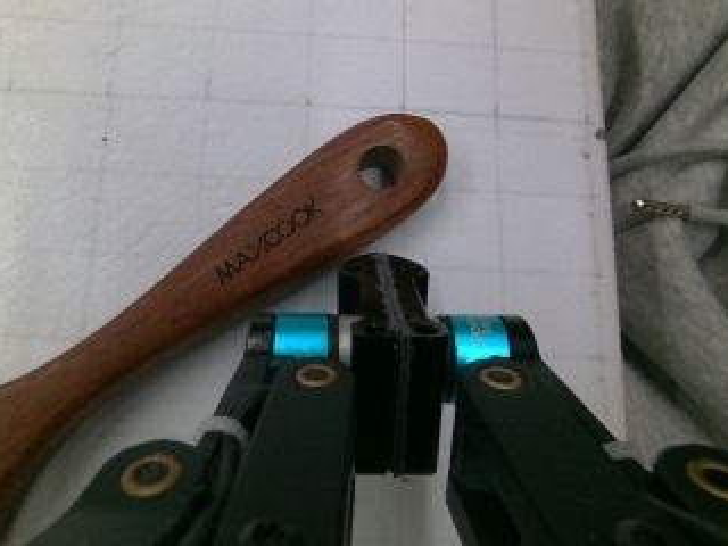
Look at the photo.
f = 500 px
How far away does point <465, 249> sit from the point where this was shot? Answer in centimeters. 12.0cm
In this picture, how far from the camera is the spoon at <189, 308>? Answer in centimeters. 9.9cm
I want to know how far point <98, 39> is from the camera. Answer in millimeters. 118mm
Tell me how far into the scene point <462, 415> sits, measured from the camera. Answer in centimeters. 7.0cm
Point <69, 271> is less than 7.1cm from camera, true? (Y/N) N
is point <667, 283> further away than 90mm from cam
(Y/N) Y
